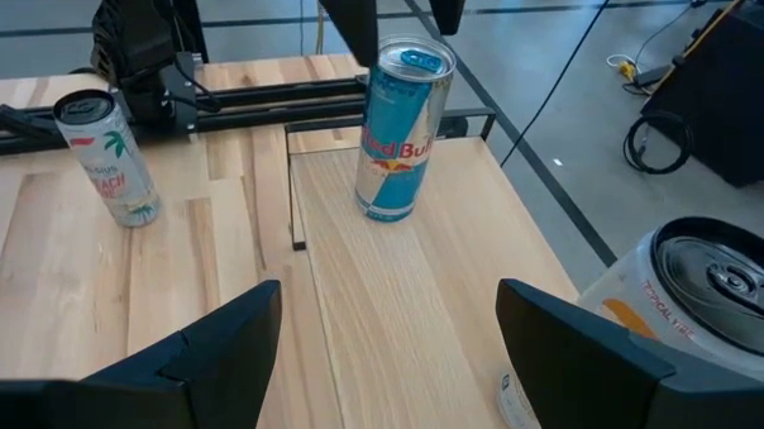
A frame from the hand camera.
Q1. A gripper starting at the camera moves straight at a fixed speed. Which of the white can near 87,114 or the blue-tab can near 411,74 takes more time to reach?
A1. the white can

Q2. Suppose the blue-tab can near 411,74 stays put and the white can near 87,114 gets nudged away from it. Seen from the camera, does the white can near 87,114 slide right or left?
A2. left

Q3. If the column index for the white can near 87,114 were accidentally copied from the blue-tab can near 411,74, would it be too large or too small, with columns numbered left to right?
A3. too large

